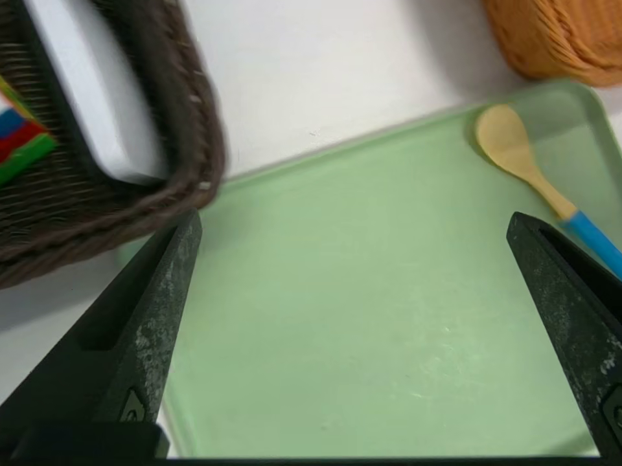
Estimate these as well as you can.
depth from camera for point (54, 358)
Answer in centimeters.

7.3

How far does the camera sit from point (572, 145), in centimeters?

33.3

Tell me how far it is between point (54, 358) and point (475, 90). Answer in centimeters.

34.2

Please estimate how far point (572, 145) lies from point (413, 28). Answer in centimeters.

16.1

